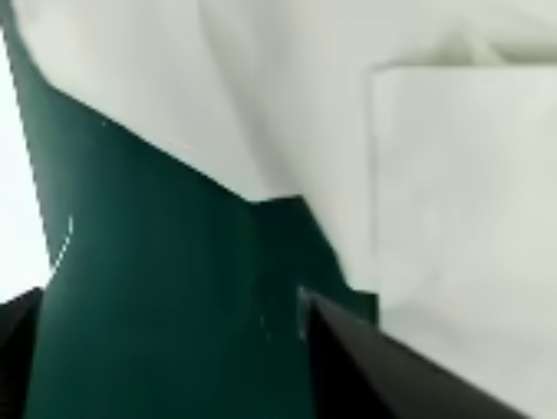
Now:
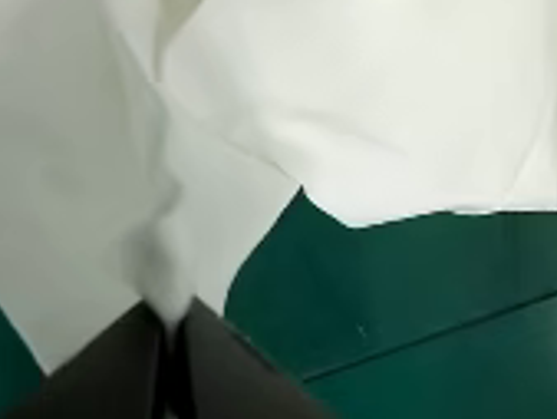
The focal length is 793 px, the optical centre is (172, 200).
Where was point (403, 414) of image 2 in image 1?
out of view
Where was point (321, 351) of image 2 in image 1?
out of view
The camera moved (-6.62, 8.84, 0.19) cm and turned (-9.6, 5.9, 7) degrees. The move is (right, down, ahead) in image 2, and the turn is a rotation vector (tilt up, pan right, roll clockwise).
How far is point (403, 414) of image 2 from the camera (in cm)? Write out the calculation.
In image 1: out of view, so can't triangulate
Depth ~ 49.9 cm
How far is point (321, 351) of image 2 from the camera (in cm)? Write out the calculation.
In image 1: out of view, so can't triangulate
Depth ~ 46.9 cm
